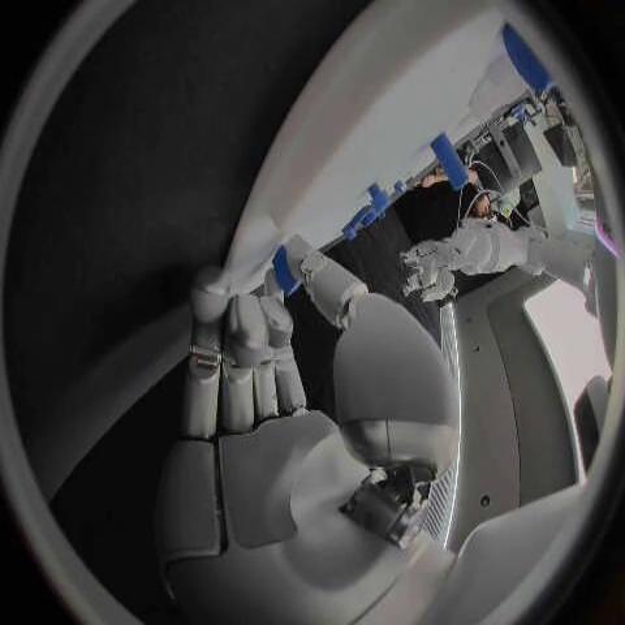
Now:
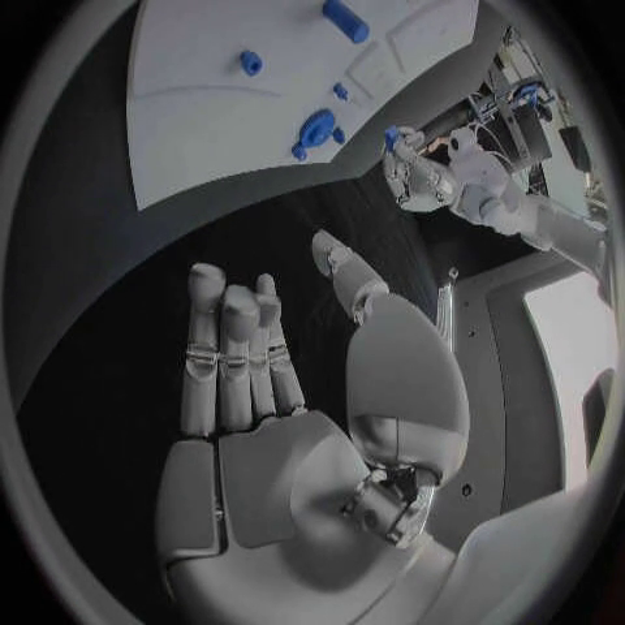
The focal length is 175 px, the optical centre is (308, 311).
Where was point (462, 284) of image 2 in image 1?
[463, 300]
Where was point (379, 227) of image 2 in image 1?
[383, 259]
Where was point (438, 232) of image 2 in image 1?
hidden
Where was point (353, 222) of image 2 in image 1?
[361, 259]
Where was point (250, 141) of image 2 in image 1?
[321, 238]
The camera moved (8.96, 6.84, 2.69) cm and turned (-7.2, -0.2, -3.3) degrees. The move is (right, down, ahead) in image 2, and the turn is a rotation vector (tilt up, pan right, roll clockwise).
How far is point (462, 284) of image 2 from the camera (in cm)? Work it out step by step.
Match in image 1: (463, 300)
Lens distortion: too large to triangulate
Estimated depth ≈ 223.3 cm
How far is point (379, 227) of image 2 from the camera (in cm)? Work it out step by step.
Match in image 1: (383, 259)
Lens distortion: too large to triangulate
Estimated depth ≈ 133.7 cm
